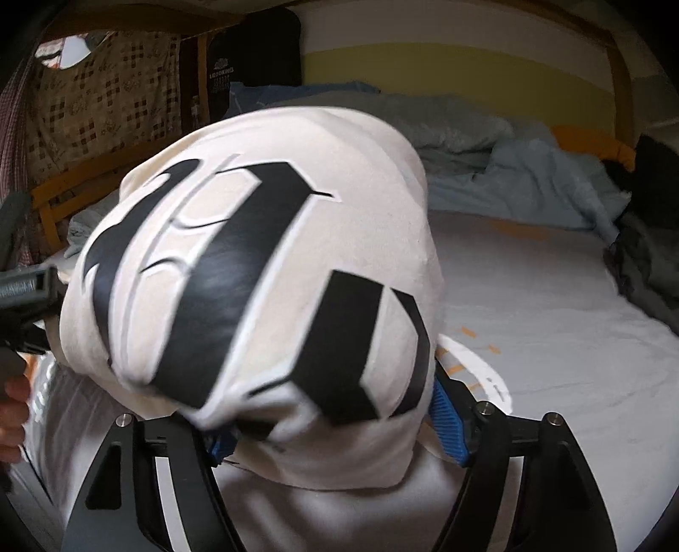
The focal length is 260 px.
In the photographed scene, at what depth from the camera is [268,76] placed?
32.63 inches

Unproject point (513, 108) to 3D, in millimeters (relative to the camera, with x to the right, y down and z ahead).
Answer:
(664, -677, 651)

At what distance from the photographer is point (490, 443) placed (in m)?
0.06

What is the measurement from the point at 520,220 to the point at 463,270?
0.787ft

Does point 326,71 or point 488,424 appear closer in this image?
point 488,424

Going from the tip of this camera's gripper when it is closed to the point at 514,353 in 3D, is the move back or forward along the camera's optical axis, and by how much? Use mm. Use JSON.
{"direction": "forward", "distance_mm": 29}

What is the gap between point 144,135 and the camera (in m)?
0.73

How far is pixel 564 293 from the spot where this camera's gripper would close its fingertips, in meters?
0.27

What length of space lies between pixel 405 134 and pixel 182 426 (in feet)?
2.19

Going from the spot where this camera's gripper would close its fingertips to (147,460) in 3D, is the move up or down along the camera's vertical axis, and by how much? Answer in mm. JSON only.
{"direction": "down", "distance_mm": 21}

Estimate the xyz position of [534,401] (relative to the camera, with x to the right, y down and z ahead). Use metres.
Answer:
(0.124, 0.072, 0.120)

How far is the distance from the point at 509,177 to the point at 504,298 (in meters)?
0.35

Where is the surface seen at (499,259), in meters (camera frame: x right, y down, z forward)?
(0.203, -0.035, 0.286)

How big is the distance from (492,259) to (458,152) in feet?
1.40

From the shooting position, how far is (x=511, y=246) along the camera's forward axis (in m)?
0.32

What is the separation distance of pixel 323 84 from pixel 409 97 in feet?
1.23

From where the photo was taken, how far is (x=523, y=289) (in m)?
0.23

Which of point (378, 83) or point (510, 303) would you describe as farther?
point (378, 83)

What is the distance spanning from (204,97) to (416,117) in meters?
1.06

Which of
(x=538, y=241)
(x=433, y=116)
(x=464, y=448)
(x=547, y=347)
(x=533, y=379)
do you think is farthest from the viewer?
(x=433, y=116)

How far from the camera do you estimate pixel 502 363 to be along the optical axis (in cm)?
15.1

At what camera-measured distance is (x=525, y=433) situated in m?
0.06

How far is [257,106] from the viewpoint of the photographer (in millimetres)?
827

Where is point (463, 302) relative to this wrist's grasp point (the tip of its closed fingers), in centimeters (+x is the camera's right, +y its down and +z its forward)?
(11.0, -2.2, 8.6)

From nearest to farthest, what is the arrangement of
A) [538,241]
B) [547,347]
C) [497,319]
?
[547,347] < [497,319] < [538,241]

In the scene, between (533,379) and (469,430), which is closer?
(469,430)

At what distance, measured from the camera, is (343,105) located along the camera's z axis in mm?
604
